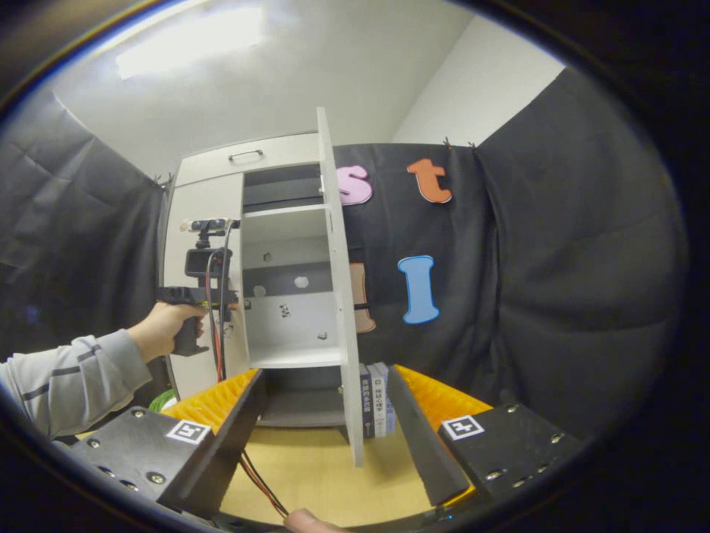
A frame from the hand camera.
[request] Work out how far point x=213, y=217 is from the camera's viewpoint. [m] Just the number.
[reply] 0.553
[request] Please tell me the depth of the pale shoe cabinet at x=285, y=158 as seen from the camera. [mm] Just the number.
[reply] 623
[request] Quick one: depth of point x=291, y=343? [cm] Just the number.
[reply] 80.4
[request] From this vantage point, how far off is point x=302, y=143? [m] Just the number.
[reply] 0.644
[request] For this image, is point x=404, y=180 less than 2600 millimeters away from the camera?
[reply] yep
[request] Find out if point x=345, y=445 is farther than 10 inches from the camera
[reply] yep
